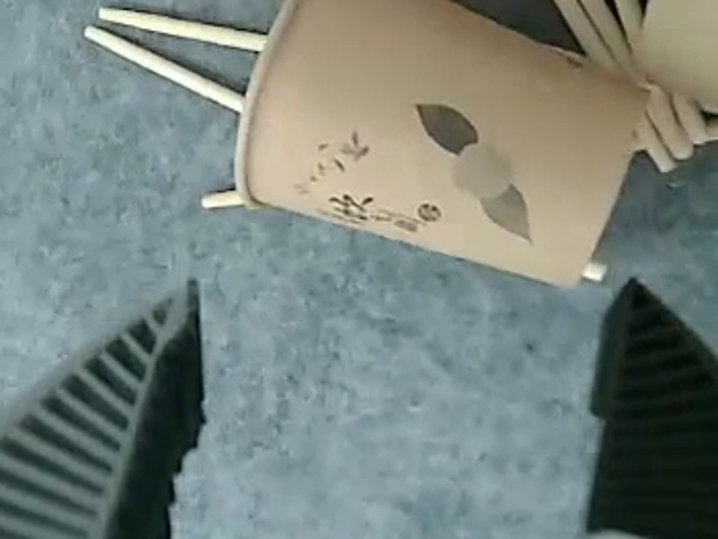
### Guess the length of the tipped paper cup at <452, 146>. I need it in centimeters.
around 9 cm

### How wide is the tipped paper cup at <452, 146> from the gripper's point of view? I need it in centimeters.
I'd estimate 6 cm.

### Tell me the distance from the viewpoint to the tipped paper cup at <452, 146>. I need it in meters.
0.21 m, roughly.

